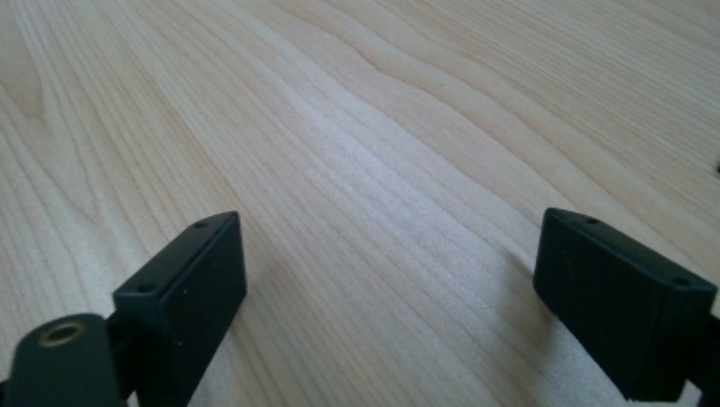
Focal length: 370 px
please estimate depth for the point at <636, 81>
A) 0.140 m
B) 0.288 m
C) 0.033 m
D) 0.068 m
A)
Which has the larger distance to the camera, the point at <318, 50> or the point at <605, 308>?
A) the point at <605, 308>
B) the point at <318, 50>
B)
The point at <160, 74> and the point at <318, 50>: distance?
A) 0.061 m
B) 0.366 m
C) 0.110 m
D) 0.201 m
A)
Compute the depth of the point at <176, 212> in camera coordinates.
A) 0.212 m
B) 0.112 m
B)
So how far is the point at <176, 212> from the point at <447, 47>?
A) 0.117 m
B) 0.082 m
A)
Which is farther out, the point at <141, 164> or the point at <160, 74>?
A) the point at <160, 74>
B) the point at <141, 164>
A)
